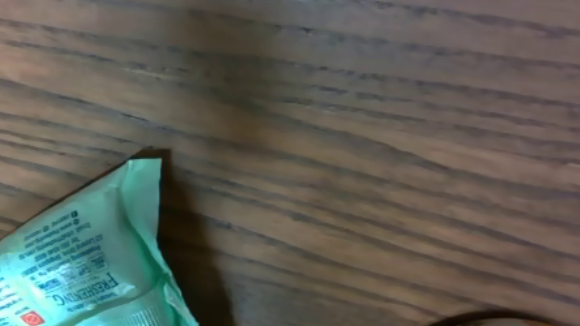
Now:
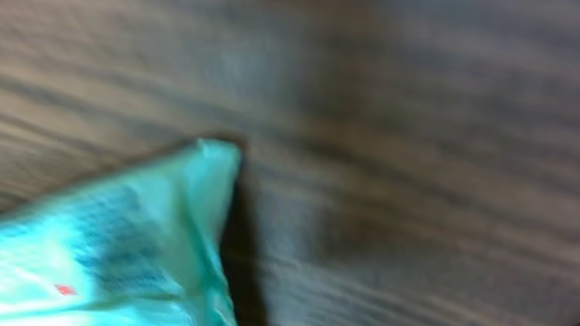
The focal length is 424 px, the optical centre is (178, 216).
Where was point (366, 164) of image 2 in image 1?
[242, 231]
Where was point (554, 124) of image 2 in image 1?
[366, 200]
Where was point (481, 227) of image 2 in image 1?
[329, 275]
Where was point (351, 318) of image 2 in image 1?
out of view
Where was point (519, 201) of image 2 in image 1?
[351, 255]
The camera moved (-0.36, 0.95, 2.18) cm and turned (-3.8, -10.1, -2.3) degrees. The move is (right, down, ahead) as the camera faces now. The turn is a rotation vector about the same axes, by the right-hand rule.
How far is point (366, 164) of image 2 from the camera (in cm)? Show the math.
Same point in image 1: (242, 231)
Lens distortion: small
Without the rotation = (242, 231) rotated by (3.8, 10.1, 2.3) degrees = (321, 207)
Disparity in x = 321 − 366 = -45 px
Pixels from centre = 321 − 178 = 143 px
Depth = (focal length × move right − pixels from centre × move ahead) ÷ disparity = (424 × (-0.36) − 143 × 2.18) ÷ (-45) = (-152.64 − 311.74) ÷ (-45) = -464.38 ÷ (-45) = 10.3 cm
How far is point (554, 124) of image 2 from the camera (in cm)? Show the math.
Same point in image 1: (366, 200)
Lens distortion: small
Without the rotation = (366, 200) rotated by (3.8, 10.1, 2.3) degrees = (466, 179)
Disparity in x = 466 − 554 = -88 px
Pixels from centre = 466 − 178 = 288 px
Depth = (focal length × move right − pixels from centre × move ahead) ÷ disparity = (424 × (-0.36) − 288 × 2.18) ÷ (-88) = (-152.64 − 627.84) ÷ (-88) = -780.48 ÷ (-88) = 8.9 cm
